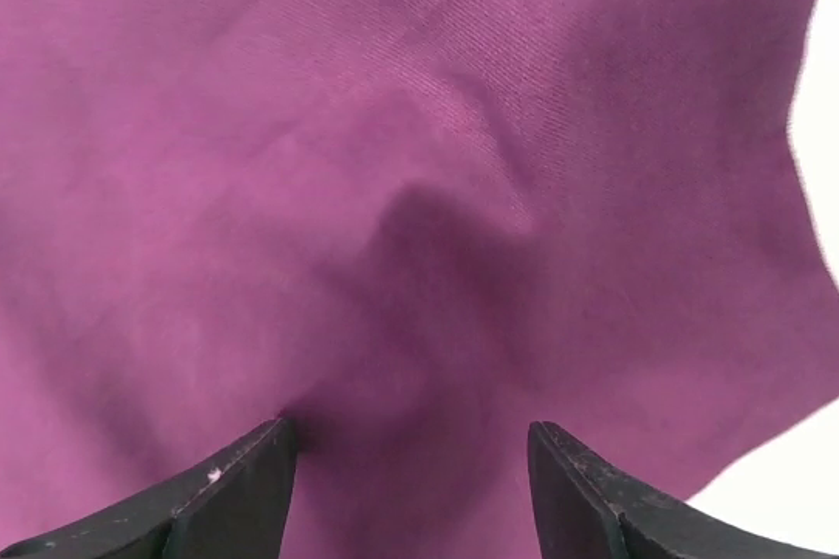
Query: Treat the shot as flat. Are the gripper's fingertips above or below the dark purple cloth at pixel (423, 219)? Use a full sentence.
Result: The gripper's fingertips appear below the dark purple cloth at pixel (423, 219) in the shot.
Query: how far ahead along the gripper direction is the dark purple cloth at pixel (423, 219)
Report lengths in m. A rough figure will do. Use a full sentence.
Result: The axial distance from the jaws to the dark purple cloth at pixel (423, 219) is 0.04 m.
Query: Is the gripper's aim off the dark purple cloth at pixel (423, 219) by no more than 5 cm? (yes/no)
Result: yes
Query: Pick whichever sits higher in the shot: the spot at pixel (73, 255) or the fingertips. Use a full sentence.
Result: The spot at pixel (73, 255) is higher in the shot.
